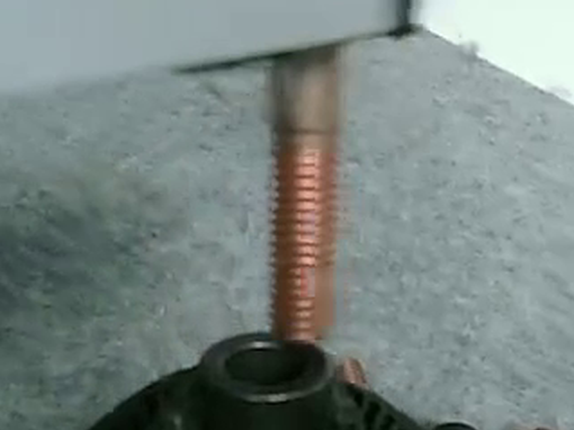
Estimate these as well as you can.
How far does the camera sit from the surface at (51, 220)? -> Roughly 30.0 centimeters from the viewpoint.
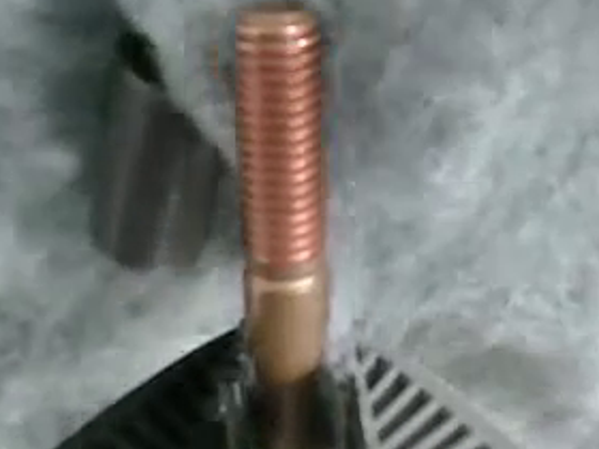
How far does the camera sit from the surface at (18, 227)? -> Roughly 15.2 centimeters from the viewpoint.
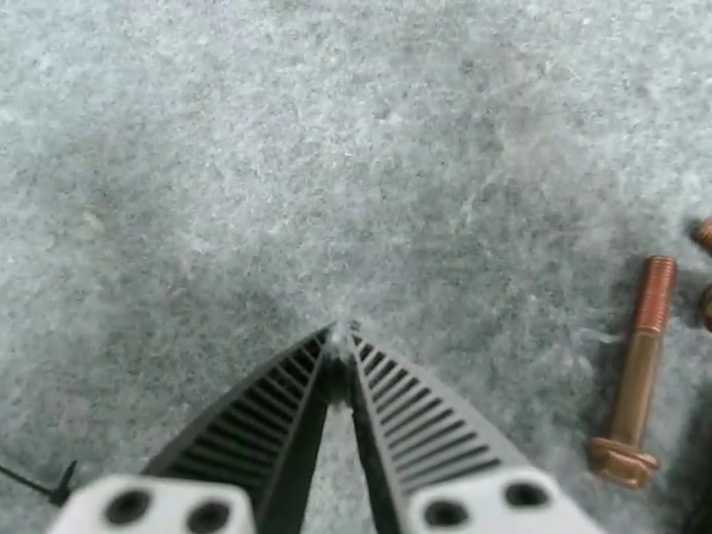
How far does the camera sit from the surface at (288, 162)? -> Roughly 19.3 centimeters from the viewpoint.
